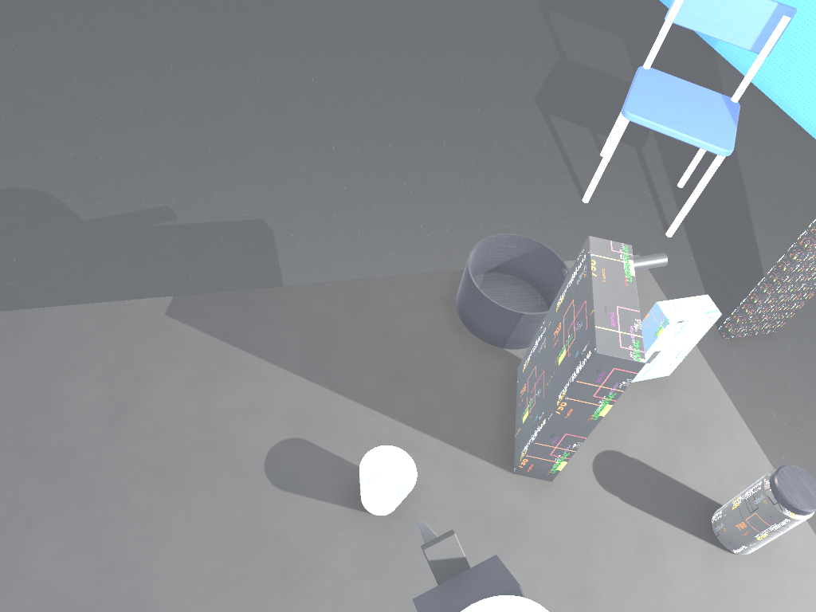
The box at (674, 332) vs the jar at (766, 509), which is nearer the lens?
The closer one is the jar.
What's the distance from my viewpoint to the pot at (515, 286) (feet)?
Close to 3.8 feet.
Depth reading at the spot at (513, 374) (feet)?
The spot at (513, 374) sits about 3.4 feet away.
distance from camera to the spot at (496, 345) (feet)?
Roughly 3.5 feet from the viewpoint.
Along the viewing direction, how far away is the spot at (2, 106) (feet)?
Close to 8.6 feet.
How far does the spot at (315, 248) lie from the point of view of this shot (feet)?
8.0 feet, roughly.
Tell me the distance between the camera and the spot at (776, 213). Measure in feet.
It's 10.0 feet away.
